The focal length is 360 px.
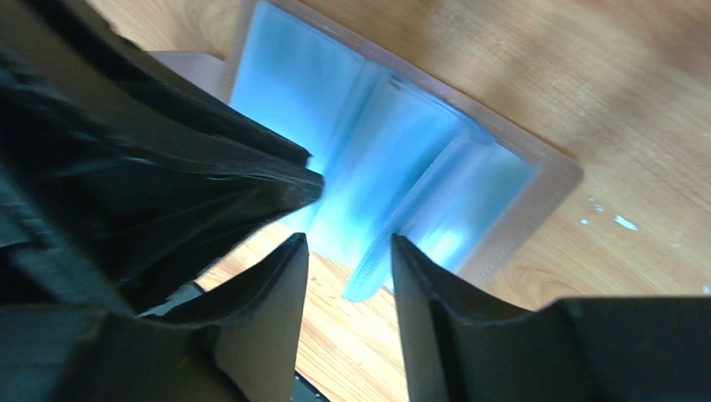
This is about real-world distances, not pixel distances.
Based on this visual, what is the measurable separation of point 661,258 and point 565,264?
0.105 ft

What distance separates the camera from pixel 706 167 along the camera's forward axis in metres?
0.120

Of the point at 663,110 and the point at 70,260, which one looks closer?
the point at 70,260

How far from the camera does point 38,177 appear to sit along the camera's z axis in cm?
6.4

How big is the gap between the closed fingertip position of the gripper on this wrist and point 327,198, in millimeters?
35

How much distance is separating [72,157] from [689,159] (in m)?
0.176

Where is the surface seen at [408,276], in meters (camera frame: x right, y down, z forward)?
(0.016, 0.021, 0.099)

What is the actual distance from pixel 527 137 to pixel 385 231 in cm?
7.1

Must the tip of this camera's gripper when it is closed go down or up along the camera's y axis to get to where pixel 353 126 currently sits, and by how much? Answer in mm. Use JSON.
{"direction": "up", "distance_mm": 50}

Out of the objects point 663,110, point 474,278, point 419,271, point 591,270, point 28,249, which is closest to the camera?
point 28,249

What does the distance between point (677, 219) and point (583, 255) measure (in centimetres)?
3.3

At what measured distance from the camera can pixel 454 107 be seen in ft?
0.467

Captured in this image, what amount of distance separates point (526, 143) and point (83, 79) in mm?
138

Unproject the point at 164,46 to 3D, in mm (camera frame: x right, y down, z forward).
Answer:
(-99, -81, 189)

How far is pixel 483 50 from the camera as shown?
0.435 feet

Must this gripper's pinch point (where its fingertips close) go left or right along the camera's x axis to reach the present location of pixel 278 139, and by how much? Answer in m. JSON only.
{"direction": "left", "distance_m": 0.022}

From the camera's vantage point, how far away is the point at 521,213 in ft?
0.490

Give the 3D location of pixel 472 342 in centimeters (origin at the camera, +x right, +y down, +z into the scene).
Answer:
(1.6, 1.9, 4.7)

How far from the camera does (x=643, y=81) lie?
0.386 ft

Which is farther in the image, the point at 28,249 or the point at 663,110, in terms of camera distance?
the point at 663,110

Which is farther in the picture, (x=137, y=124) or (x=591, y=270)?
(x=591, y=270)

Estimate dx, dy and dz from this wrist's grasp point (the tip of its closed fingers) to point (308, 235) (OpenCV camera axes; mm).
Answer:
(-18, 2, 46)

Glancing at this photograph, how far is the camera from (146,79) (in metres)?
0.092

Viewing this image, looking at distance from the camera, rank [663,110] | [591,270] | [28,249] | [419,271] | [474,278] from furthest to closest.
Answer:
[474,278], [591,270], [663,110], [419,271], [28,249]

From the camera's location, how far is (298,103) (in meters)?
0.167

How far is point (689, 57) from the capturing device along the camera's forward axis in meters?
0.111

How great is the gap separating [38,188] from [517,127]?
143 mm
